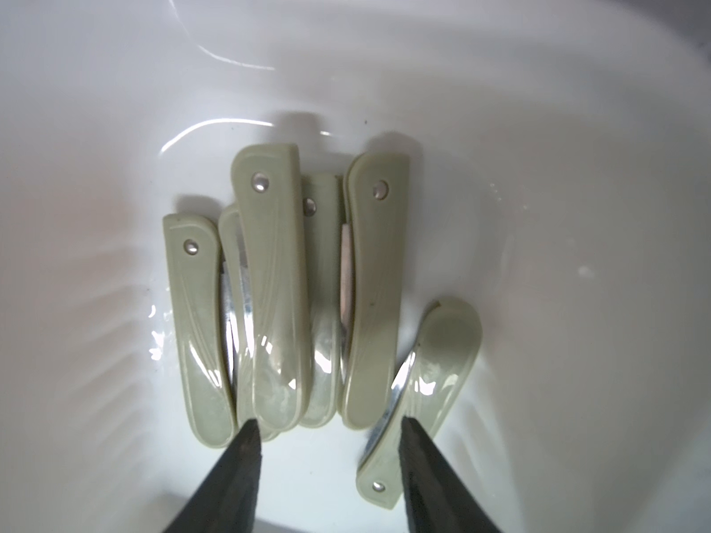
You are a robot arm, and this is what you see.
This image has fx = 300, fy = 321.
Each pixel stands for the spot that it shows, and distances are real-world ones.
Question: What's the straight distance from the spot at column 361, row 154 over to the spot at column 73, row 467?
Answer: about 15.0 cm

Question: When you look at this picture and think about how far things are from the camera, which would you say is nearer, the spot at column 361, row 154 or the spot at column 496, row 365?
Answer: the spot at column 361, row 154

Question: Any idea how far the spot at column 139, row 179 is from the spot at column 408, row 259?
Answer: about 10.2 cm

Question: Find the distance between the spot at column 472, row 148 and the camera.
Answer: about 10.3 cm

